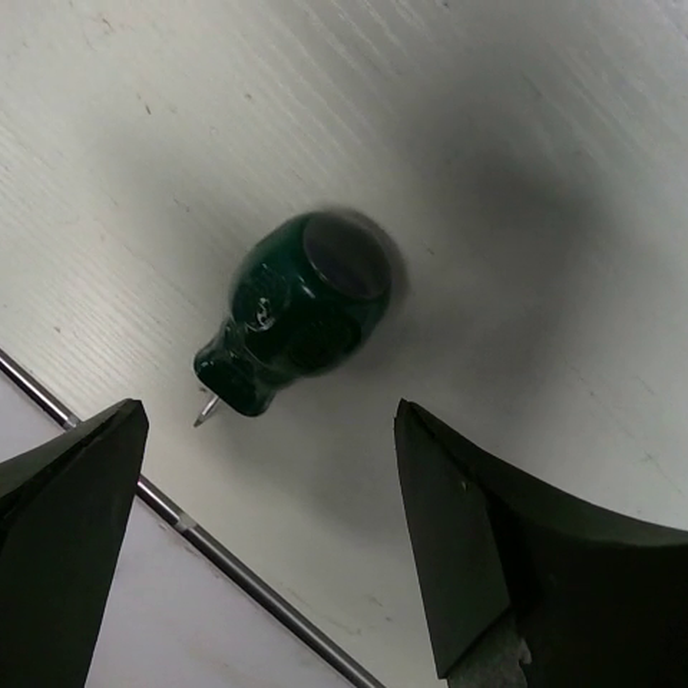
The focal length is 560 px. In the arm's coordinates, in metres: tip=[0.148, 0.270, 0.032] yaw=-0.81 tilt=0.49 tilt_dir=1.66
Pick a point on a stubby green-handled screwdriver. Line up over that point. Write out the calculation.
Stubby green-handled screwdriver: at (310, 294)
Spot straight below the gripper: (270, 413)
Offset right in the picture: about 0.014 m
Offset up in the picture: about 0.042 m
Picture right, in the arm's axes = (cos(yaw), sin(yaw)) = (cos(-0.81), sin(-0.81)) = (0.689, -0.724)
Picture up, in the arm's axes = (-sin(yaw), cos(yaw)) = (0.724, 0.689)
Move = offset right * picture right + offset up * picture up = 0.014 * (0.689, -0.724) + 0.042 * (0.724, 0.689) = (0.040, 0.019) m
Goal = tip + move = (0.148, 0.270) + (0.040, 0.019) = (0.188, 0.289) m
Distance to move = sqrt(0.040^2 + 0.019^2) = 0.044 m
Lined up before the move (within 0.02 m)? 0.044 >= 0.02, so no
